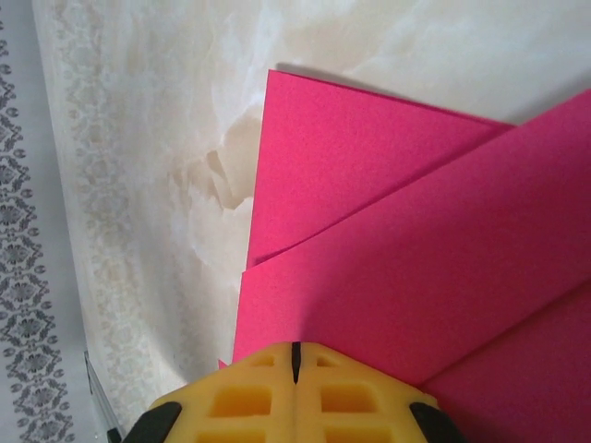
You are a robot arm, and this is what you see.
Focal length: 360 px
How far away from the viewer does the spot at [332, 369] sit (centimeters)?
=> 7.5
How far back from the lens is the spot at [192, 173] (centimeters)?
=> 14.2
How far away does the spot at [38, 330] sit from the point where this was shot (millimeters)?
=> 561
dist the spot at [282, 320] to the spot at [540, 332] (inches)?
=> 2.5
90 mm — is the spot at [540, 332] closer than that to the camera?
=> Yep.
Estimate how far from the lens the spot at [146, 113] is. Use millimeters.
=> 176
